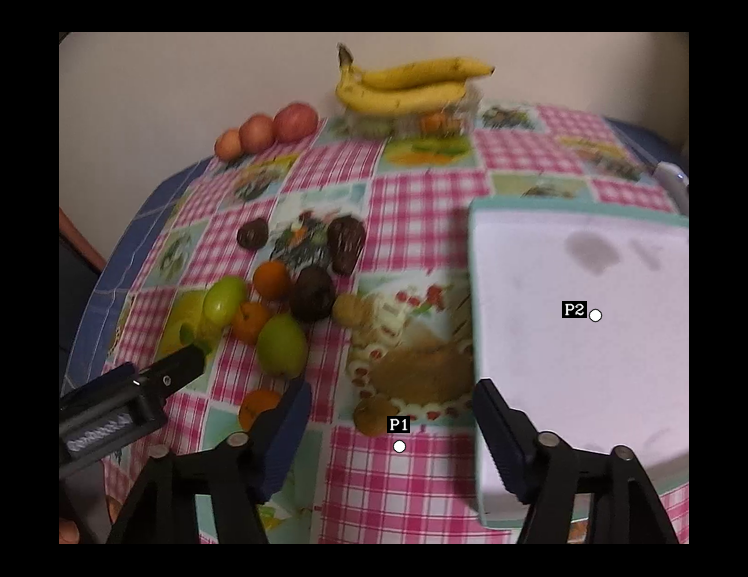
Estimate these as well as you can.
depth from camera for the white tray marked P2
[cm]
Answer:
Around 15.9 cm.
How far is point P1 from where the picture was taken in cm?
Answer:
Around 15.5 cm.
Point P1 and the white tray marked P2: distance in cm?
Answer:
Around 16.6 cm.
